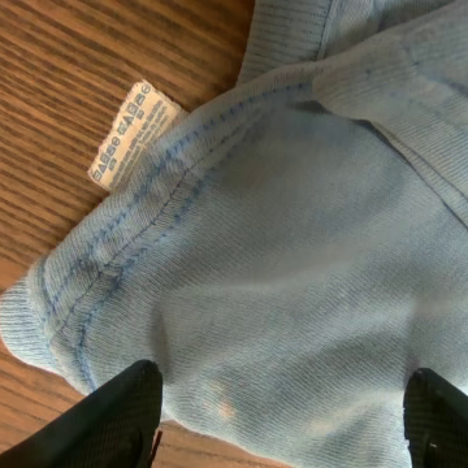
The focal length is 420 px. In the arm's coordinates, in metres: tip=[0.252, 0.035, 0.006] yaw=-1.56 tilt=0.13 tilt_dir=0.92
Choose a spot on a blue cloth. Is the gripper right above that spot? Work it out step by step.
Blue cloth: pixel (416, 208)
Where the gripper would land: (287, 351)
Error right in the picture ≈ 0.027 m
Error up in the picture ≈ 0.039 m
Picture right, in the arm's axes = (cos(yaw), sin(yaw)) = (cos(-1.56), sin(-1.56)) = (0.011, -1.000)
Picture up, in the arm's axes = (-sin(yaw), cos(yaw)) = (1.000, 0.011)
Move = error right × picture right + error up × picture up = 0.027 × (0.011, -1.000) + 0.039 × (1.000, 0.011) = (0.039, -0.027) m
New position = tip + move = (0.252, 0.035) + (0.039, -0.027) = (0.291, 0.008) m
Distance to move = √(0.039² + (-0.027)²) = 0.047 m
Lined up (within 0.02 m)? 0.047 ≥ 0.02, so no
